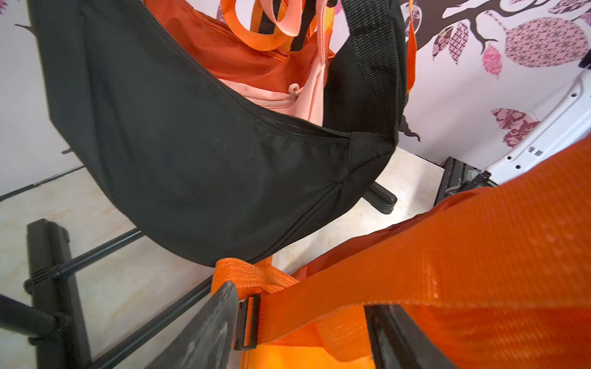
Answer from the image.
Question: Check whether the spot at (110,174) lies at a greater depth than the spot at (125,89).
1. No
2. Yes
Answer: 2

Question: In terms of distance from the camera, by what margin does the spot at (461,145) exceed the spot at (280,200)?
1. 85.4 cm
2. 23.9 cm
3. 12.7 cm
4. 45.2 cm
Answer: 4

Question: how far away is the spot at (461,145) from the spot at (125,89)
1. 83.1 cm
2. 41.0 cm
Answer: 1

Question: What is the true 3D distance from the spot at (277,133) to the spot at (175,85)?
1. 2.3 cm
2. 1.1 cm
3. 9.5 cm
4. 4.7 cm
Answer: 3

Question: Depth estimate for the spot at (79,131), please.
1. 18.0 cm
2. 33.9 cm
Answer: 1

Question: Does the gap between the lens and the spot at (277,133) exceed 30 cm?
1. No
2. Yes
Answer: 1

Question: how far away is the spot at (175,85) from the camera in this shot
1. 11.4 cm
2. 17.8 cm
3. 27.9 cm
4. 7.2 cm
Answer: 2

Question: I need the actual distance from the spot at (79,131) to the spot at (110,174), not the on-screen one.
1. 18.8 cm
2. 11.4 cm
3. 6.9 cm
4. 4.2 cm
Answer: 4

